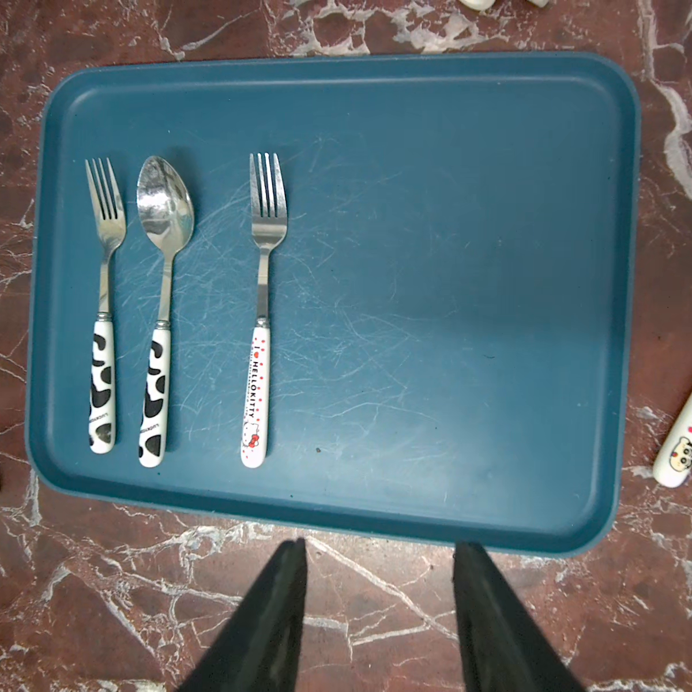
Input: How far must the end effector move forward until its tips are level with the tray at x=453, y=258?
Output: 17.0 centimetres
Input: how much further forward from the fingertips to the matching fork at x=107, y=205
Output: 21.0 centimetres
Input: Tell me how to nudge the arm so it's aiming right at the matching fork at x=107, y=205.
Output: Left 18.6 centimetres / up 4.7 centimetres
Input: left or right of the jaws: the tray
Output: Right
Input: Looking at the wrist camera feed, what's the up/down separation between the tray and the gripper's pointing line?
Output: Up 2.5 centimetres
